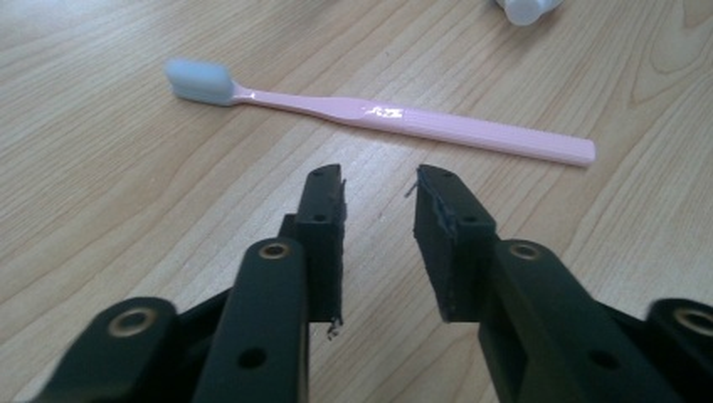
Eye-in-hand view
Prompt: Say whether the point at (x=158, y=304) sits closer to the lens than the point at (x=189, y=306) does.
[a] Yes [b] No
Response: a

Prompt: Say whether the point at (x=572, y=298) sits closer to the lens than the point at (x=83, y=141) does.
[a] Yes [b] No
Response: a

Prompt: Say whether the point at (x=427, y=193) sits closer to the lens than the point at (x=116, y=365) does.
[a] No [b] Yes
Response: a

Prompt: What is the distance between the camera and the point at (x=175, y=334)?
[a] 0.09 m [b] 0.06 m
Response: b

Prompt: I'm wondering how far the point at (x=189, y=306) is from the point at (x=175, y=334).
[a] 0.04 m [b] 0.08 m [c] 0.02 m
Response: b

